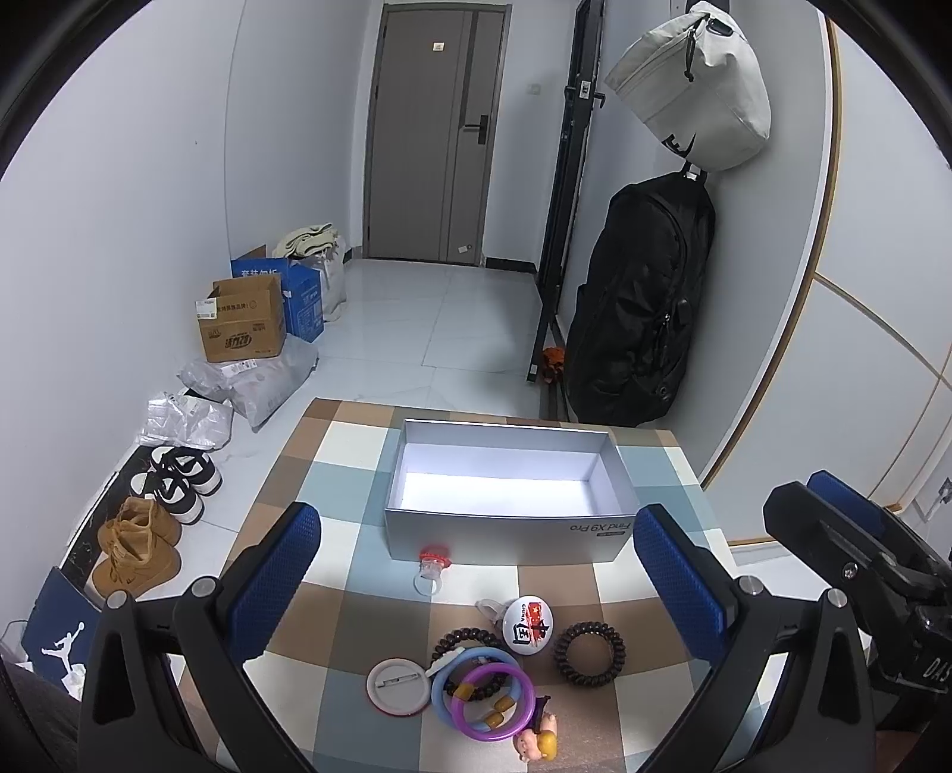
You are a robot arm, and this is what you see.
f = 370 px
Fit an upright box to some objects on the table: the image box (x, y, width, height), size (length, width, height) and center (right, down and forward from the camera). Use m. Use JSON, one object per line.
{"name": "silver gray box", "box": [385, 419, 252, 146], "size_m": [0.189, 0.106, 0.061], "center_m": [0.028, 0.084, 0.279]}

